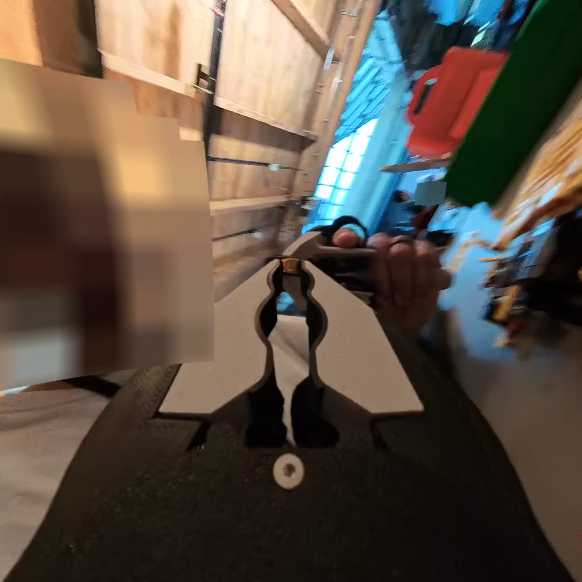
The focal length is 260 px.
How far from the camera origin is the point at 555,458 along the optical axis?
0.406 ft

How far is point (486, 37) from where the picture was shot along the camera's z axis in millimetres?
3942

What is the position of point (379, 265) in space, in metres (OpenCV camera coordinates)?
(0.075, -0.021, 0.221)

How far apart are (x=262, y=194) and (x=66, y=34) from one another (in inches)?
139.67

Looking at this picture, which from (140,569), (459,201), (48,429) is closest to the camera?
(140,569)

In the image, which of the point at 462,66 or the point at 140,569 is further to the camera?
the point at 462,66

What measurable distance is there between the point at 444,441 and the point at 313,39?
5393 mm

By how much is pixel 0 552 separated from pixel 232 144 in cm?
417.5

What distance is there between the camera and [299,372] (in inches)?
15.35

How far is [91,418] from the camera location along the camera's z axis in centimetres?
26.1

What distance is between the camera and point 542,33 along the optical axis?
1.190 ft

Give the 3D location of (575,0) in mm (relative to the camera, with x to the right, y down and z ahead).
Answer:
(377, -385, 341)

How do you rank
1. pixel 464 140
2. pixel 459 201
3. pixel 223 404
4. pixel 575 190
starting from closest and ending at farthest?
pixel 223 404 < pixel 575 190 < pixel 464 140 < pixel 459 201

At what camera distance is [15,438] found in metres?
0.241

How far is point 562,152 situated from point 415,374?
130 millimetres

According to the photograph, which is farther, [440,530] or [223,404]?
[223,404]

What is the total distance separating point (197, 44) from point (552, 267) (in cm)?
364.0

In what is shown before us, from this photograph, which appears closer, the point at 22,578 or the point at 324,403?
the point at 22,578

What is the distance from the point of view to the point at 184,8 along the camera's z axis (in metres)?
2.388

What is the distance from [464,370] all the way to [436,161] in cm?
87.9

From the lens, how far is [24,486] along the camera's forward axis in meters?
0.213

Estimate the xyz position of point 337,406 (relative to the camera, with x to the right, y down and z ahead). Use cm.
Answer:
(1.2, 3.0, 6.9)

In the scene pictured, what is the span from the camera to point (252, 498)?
0.152 feet
